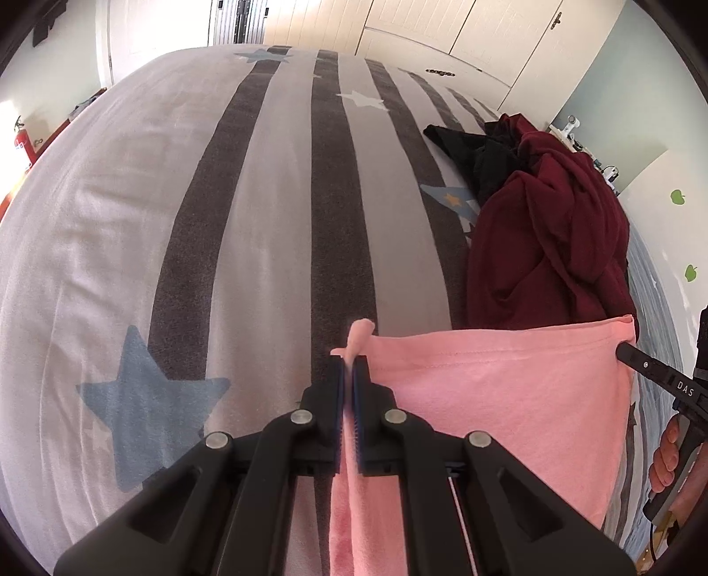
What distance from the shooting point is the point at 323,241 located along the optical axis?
0.588ft

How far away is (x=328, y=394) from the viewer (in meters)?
0.087

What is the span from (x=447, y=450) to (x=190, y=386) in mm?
124

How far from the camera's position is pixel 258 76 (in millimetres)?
287

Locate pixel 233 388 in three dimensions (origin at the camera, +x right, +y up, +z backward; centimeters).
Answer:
(-5.9, -5.0, -12.4)

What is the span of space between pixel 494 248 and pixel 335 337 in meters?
0.161

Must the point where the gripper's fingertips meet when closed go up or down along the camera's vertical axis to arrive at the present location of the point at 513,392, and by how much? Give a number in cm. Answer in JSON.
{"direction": "down", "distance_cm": 2.6}

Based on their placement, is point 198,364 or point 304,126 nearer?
point 198,364

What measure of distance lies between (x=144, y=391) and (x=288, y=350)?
0.088 meters

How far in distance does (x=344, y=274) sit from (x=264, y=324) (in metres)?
0.059

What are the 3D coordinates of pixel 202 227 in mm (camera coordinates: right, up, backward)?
(-98, 43, -161)

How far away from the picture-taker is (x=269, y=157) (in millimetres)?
205

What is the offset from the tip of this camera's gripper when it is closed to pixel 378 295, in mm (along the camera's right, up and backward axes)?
(19, 31, -41)

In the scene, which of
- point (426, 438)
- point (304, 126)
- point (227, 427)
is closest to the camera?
point (426, 438)

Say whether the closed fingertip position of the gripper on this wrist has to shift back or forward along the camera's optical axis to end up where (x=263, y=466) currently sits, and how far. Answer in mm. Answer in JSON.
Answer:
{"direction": "back", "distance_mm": 78}

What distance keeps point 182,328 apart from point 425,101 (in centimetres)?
47.0

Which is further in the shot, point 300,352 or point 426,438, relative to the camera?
point 300,352

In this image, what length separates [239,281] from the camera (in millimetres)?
152

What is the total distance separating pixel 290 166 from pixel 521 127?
432mm

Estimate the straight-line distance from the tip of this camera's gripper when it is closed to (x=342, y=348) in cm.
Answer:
1.5

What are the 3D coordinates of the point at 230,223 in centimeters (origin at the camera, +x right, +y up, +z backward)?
(-8.0, 4.5, -16.8)

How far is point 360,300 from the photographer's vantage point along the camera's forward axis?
0.548ft

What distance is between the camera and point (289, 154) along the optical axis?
212 mm

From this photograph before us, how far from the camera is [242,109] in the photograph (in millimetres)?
236

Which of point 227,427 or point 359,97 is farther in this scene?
point 359,97

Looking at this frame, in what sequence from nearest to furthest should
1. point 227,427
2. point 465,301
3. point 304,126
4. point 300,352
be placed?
1. point 227,427
2. point 300,352
3. point 465,301
4. point 304,126

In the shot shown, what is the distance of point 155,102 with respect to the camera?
21.8 cm
